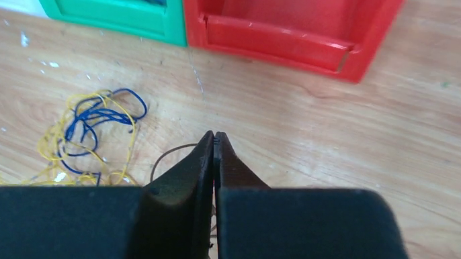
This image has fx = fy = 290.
Horizontally, does moving the gripper right lead away from the small white scrap @ column 23, row 35?
Yes
Toward the small white scrap @ column 23, row 35: must the red bin @ column 292, row 3 shift left or right in the frame?
left
